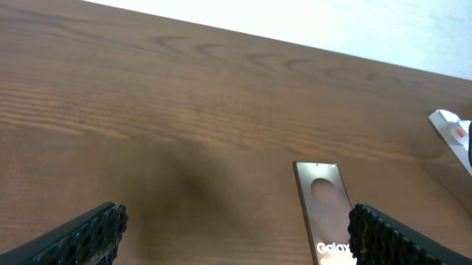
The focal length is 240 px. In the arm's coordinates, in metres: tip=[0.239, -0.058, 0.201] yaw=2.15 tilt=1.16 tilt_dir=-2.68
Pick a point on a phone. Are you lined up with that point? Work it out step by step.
Phone: at (327, 207)
Spot straight below the gripper: below the picture
Gap right in the picture ≈ 0.190 m
Gap up in the picture ≈ 0.105 m
Picture right, in the arm's axes = (cos(yaw), sin(yaw)) = (cos(2.15), sin(2.15)) = (-0.547, 0.837)
Picture up, in the arm's axes = (-sin(yaw), cos(yaw)) = (-0.837, -0.547)
Move = gap right · picture right + gap up · picture up = 0.190 · (-0.547, 0.837) + 0.105 · (-0.837, -0.547) = (-0.192, 0.102) m
Target = tip + move = (0.239, -0.058) + (-0.192, 0.102) = (0.047, 0.044) m
Length of the move = √((-0.192)² + 0.102²) = 0.217 m
Lined up (within 0.02 m)? 0.217 ≥ 0.02, so no
